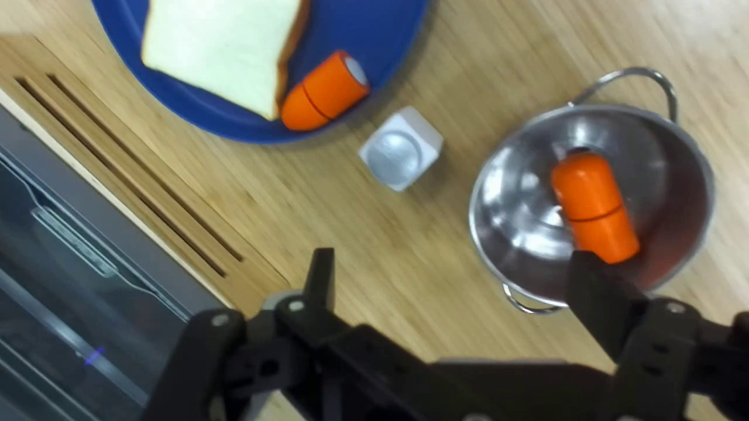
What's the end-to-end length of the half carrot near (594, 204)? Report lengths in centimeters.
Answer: 7.1
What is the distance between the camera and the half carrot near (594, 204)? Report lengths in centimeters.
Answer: 25.0
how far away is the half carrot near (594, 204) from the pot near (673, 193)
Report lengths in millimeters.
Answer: 46
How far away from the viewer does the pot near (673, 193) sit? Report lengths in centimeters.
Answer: 24.9
